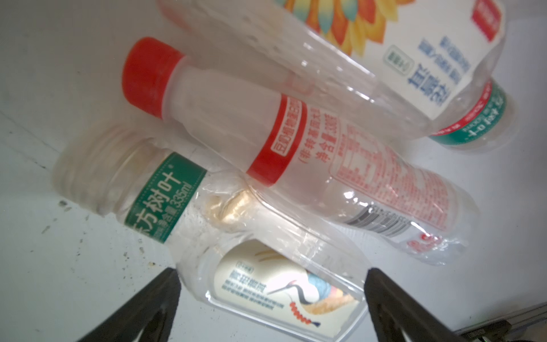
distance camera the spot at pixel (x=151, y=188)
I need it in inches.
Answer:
3 in
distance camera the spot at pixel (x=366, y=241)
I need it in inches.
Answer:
8 in
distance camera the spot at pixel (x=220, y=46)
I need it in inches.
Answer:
4 in
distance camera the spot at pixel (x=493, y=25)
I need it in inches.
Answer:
3 in
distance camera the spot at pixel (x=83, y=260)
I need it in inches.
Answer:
5 in
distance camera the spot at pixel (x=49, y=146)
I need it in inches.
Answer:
4 in
